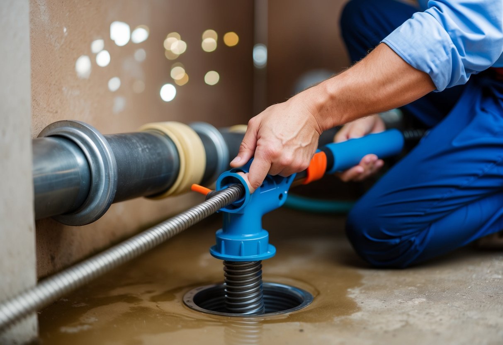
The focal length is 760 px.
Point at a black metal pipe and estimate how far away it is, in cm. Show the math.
Pixel: (130, 161)
Edge pixels: (35, 181), (334, 131)
Size in the image = sqrt((334 - 35)^2 + (181 - 131)^2) = 303 px
Physical size: about 42.3 cm
Distance from the camera = focal length * physical size / size in the image = 760 * 42.3 / 303 = 106.1 cm
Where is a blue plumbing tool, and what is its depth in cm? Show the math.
Pixel: (270, 198)
Edge pixels: (224, 270), (390, 129)
Size in the image = sqrt((390 - 224)^2 + (270 - 129)^2) = 218 px
Physical size: about 30.4 cm
Distance from the camera = focal length * physical size / size in the image = 760 * 30.4 / 218 = 106.0 cm
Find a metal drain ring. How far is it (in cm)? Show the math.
Pixel: (271, 299)
Edge pixels: (183, 300), (312, 300)
Size in the image = 312 - 183 = 129 px
Physical size: about 19.5 cm
Distance from the camera = focal length * physical size / size in the image = 760 * 19.5 / 129 = 114.9 cm
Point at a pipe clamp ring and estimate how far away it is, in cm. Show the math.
Pixel: (95, 165)
Edge pixels: (79, 121), (98, 217)
Size in the image = sqrt((98 - 79)^2 + (217 - 121)^2) = 98 px
Physical size: about 13.0 cm
Distance from the camera = focal length * physical size / size in the image = 760 * 13.0 / 98 = 100.8 cm
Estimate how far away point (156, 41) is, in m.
1.381
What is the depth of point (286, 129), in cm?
100.4
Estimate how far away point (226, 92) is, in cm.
171.5
